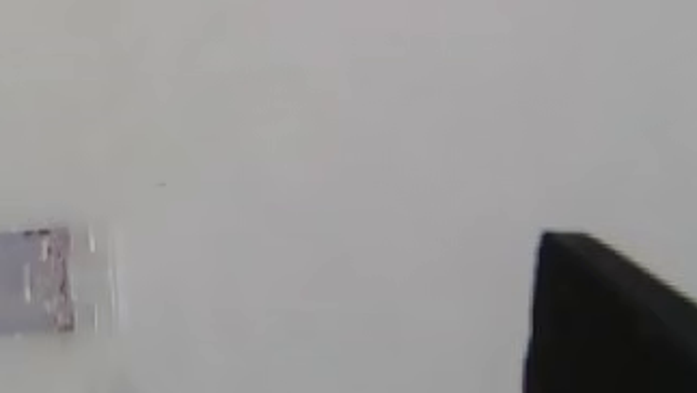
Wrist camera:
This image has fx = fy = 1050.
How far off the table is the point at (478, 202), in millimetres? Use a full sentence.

Relative to the table, the height of the point at (478, 202) is 0 mm.

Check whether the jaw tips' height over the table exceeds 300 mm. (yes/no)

no

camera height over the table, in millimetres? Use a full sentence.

The camera is 371 mm above the table.

